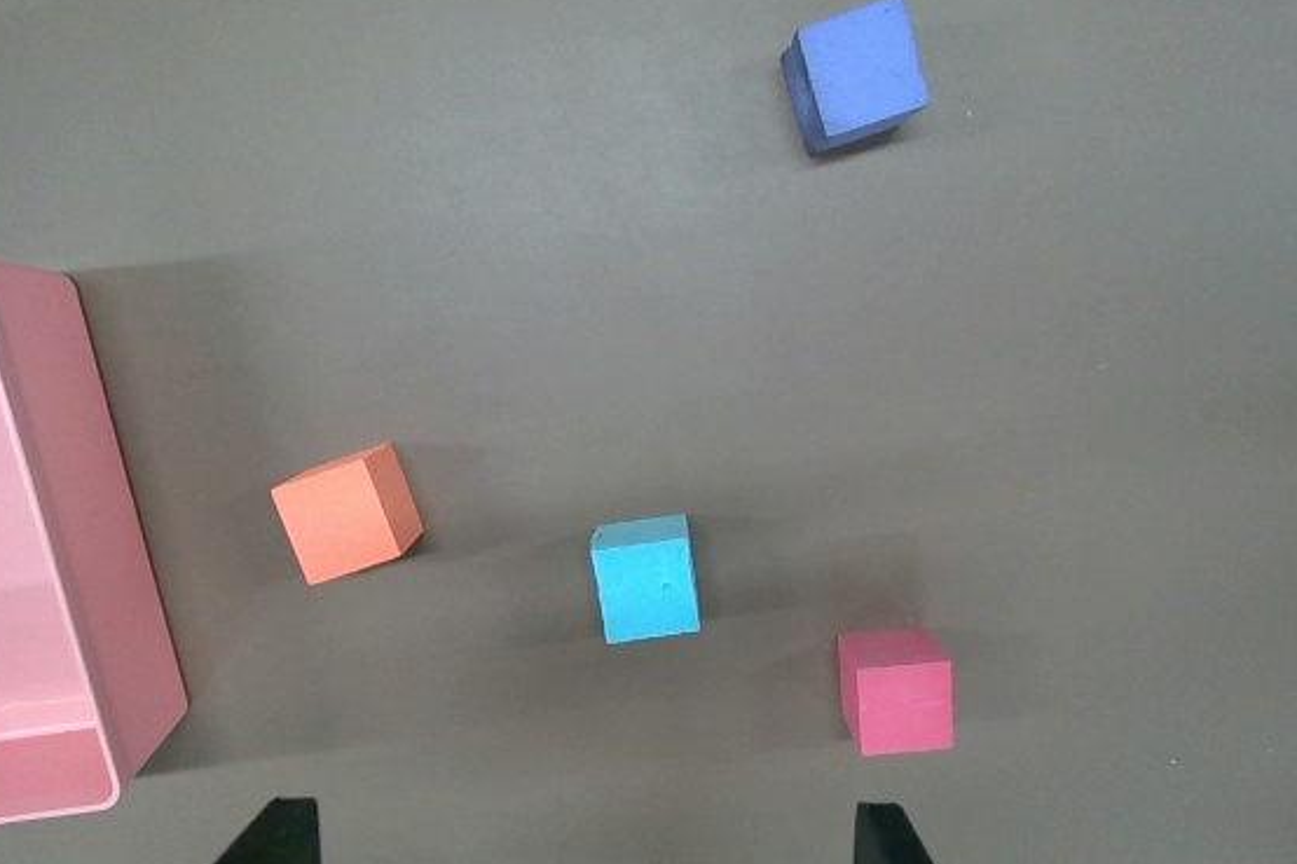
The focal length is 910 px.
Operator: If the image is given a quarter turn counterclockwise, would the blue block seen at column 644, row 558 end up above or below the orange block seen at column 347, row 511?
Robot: Above
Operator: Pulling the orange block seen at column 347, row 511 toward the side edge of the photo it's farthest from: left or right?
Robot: Right
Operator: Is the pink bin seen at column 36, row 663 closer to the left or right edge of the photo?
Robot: Left
